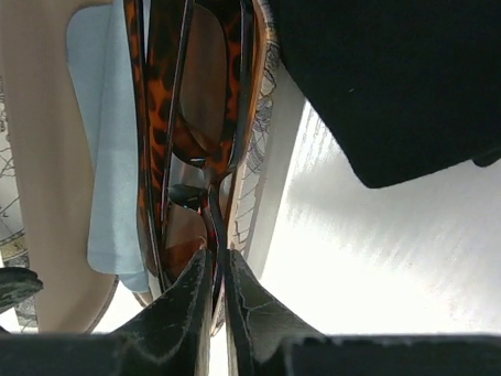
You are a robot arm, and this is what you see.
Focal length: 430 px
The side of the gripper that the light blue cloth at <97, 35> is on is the left.
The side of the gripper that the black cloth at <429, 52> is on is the right.
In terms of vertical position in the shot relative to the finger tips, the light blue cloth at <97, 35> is further up.
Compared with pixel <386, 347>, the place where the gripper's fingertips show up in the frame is higher.
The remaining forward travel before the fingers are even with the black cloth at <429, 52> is 1 centimeter.
